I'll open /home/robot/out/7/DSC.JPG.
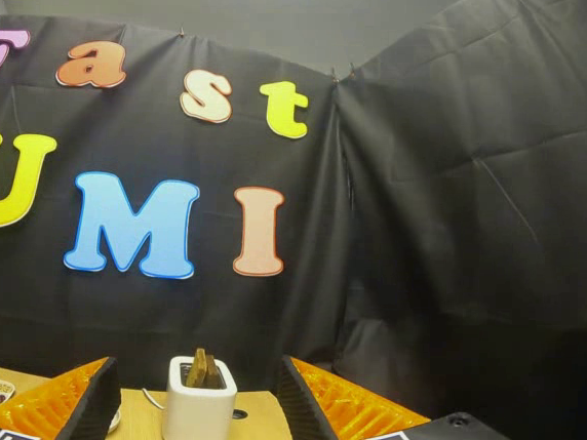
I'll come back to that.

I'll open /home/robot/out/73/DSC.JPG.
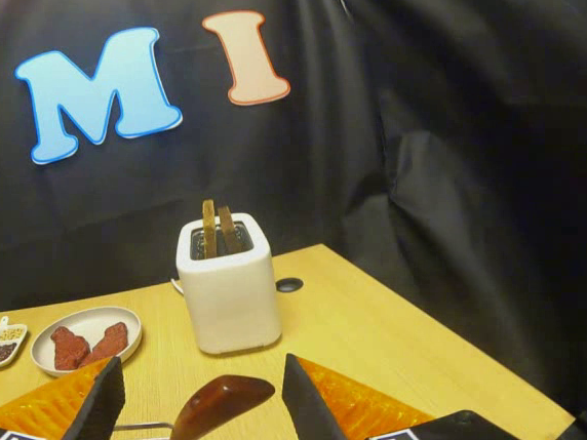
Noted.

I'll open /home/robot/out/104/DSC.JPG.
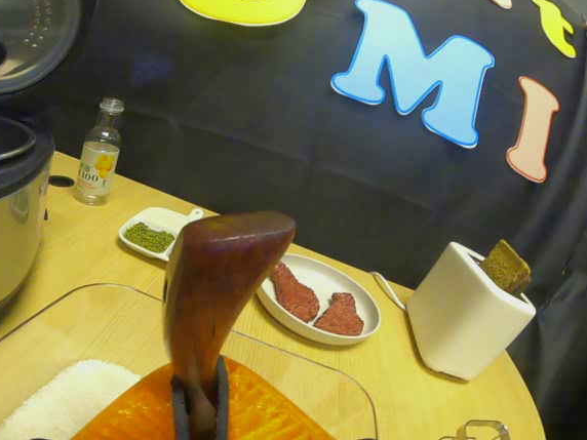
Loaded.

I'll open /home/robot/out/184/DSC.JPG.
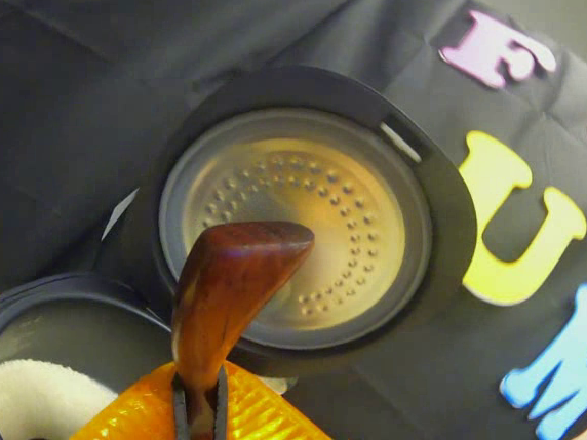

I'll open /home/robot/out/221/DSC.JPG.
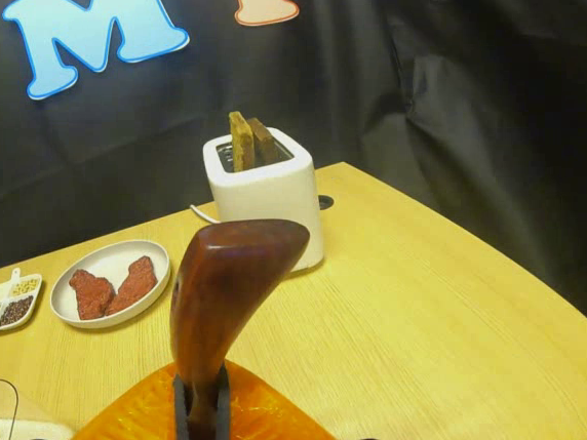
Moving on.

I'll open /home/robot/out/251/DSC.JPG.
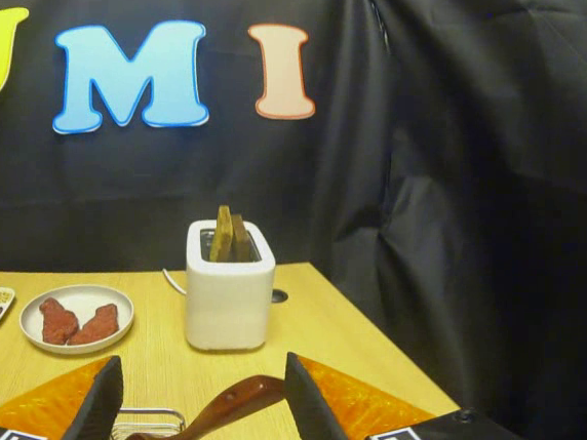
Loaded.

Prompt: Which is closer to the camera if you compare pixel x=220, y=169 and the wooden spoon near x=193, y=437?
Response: Between pixel x=220, y=169 and the wooden spoon near x=193, y=437, the lens is nearest to the wooden spoon near x=193, y=437.

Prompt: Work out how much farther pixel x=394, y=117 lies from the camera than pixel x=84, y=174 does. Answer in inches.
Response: The distance from the camera to pixel x=394, y=117 minus the distance to pixel x=84, y=174 comes out to 10.4 inches.

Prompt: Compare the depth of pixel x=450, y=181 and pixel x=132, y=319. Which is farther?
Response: Seen from the camera, of pixel x=450, y=181 and pixel x=132, y=319 the further one is pixel x=450, y=181.

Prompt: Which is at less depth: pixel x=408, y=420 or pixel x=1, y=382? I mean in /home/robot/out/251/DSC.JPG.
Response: For pixel x=408, y=420 versus pixel x=1, y=382, closer to the camera is pixel x=408, y=420.

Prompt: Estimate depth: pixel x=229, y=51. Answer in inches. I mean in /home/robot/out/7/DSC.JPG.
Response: Pixel x=229, y=51 appears at a camera distance of 44.1 inches.

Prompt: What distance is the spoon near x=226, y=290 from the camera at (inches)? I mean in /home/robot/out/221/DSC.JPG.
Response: The spoon near x=226, y=290 appears at a camera distance of 3.2 inches.

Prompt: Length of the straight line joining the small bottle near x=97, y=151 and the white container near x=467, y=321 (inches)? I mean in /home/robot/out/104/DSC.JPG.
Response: Between the small bottle near x=97, y=151 and the white container near x=467, y=321, the distance is 24.1 inches.

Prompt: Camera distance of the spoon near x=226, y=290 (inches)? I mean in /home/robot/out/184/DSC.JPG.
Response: Measured from the camera, the spoon near x=226, y=290 is 3.2 inches away.

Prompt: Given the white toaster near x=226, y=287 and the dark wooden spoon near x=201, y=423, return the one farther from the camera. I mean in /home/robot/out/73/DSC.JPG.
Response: When the white toaster near x=226, y=287 and the dark wooden spoon near x=201, y=423 are compared by camera distance, the farther is the white toaster.

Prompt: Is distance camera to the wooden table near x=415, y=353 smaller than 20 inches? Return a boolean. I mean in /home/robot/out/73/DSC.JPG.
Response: True

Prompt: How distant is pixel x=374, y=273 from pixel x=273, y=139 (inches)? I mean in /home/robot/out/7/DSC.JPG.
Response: From pixel x=273, y=139 to pixel x=374, y=273 it is 23.8 inches.

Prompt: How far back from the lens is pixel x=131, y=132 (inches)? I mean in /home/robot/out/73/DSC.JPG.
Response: The camera depth at pixel x=131, y=132 is 24.8 inches.

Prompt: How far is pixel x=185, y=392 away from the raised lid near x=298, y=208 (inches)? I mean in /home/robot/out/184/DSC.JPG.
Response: The distance from pixel x=185, y=392 to the raised lid near x=298, y=208 is 6.1 inches.

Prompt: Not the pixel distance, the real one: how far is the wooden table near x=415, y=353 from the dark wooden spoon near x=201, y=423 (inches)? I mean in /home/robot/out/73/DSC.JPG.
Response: As the crow flies, the wooden table near x=415, y=353 to the dark wooden spoon near x=201, y=423 is 12.8 inches.

